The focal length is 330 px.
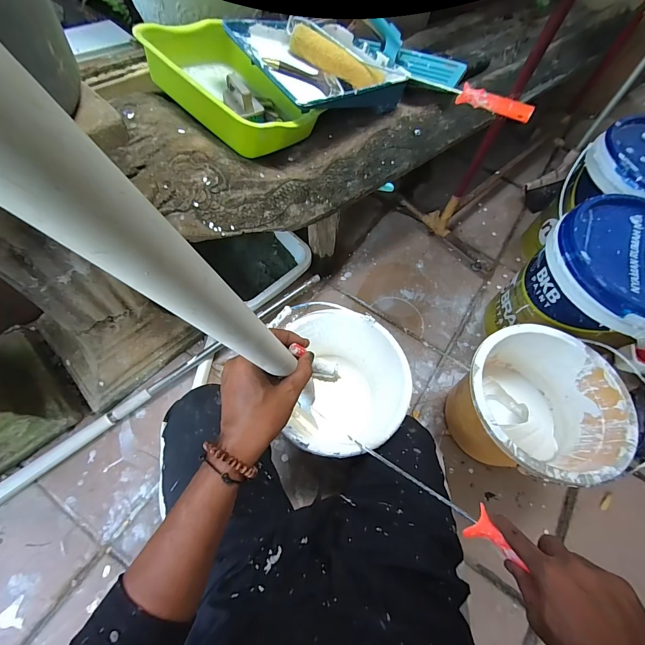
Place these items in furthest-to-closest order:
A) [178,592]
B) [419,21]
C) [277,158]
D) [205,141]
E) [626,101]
[626,101] → [419,21] → [277,158] → [205,141] → [178,592]

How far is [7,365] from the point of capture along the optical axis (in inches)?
29.71

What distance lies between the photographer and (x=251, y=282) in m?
0.95

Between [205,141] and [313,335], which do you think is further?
[313,335]

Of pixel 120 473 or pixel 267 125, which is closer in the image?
pixel 267 125

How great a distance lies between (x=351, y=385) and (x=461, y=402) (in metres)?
0.26

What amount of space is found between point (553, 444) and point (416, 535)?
1.398 ft

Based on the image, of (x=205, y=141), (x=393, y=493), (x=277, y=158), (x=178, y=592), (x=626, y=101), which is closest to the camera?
(x=178, y=592)

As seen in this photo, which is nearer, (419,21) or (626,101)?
(419,21)

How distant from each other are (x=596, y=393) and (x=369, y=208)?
79.8 cm

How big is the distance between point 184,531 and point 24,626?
66.6 cm

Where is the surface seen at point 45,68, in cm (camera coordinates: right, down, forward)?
(-26.4, -24.2, 31.4)

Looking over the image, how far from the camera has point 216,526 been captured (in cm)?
30.2

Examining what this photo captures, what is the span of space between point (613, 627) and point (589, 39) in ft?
4.84

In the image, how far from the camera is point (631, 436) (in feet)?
1.93

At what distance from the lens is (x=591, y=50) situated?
1028 millimetres

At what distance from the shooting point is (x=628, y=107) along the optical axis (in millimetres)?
1530

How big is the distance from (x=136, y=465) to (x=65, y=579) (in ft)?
0.74

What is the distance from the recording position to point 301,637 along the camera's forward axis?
318mm

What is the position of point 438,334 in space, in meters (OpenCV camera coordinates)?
(0.330, 0.033, 0.938)

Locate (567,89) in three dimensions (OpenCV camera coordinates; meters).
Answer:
(0.876, -0.832, 1.178)

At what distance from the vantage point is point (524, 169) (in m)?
1.31

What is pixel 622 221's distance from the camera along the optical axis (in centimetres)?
68.0
